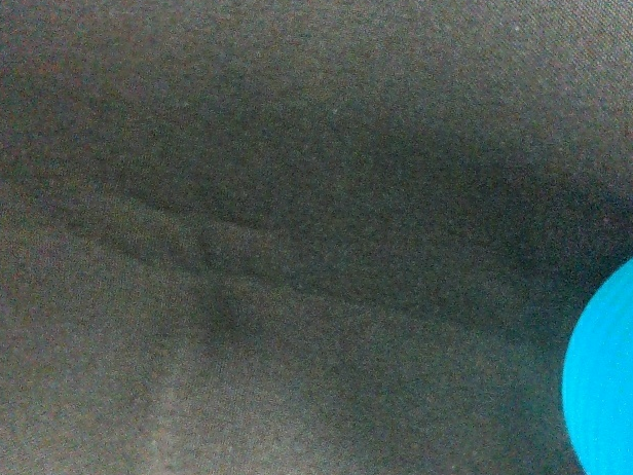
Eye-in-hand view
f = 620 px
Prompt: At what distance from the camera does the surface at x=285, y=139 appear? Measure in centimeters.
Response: approximately 12.2 cm

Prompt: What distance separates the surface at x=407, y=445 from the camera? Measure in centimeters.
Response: approximately 12.1 cm

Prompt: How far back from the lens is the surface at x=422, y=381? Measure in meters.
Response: approximately 0.121 m

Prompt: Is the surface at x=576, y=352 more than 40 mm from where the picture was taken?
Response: yes

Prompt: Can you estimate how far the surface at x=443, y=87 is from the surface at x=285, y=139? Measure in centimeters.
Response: approximately 3.2 cm

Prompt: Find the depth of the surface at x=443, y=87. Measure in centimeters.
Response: approximately 12.1 cm

